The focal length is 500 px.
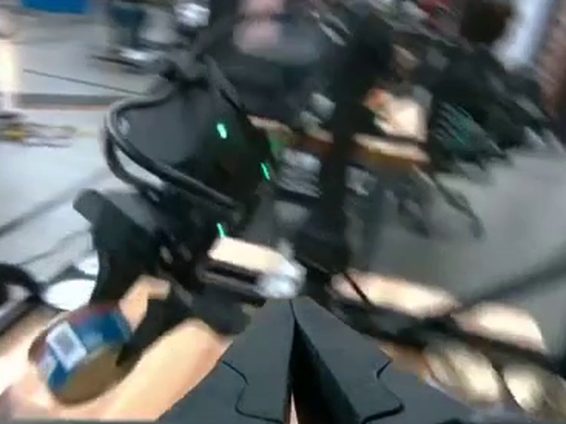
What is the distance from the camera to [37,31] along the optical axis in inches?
192.18

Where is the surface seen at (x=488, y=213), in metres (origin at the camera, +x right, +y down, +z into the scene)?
(1.392, 0.015, 3.513)

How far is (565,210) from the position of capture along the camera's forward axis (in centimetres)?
376.2

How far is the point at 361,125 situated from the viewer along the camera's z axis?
0.635 m

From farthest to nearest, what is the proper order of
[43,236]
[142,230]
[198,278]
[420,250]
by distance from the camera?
[420,250] > [43,236] > [198,278] > [142,230]

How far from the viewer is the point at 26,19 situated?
479.0 cm

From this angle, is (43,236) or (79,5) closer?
(43,236)

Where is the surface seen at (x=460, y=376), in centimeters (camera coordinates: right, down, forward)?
(22.4, 21.0, 63.9)

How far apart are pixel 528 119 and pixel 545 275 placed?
3.336ft

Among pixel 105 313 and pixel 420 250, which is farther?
pixel 420 250

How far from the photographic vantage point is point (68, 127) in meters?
3.976

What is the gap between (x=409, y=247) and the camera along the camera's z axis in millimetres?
2904

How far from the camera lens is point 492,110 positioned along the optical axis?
1820 mm

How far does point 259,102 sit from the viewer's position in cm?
39.5

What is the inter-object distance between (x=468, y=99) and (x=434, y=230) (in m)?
1.228

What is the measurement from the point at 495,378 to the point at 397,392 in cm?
66.1

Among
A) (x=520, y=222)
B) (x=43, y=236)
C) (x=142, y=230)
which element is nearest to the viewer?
(x=142, y=230)

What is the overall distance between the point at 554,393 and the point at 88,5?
212.65 inches

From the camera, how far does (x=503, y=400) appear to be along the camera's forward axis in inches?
24.33

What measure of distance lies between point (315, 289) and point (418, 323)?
6.21 inches

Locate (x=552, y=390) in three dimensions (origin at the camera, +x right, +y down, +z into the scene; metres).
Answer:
(0.338, 0.225, 0.638)

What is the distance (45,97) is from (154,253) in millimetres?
4742

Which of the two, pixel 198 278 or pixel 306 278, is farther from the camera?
pixel 306 278
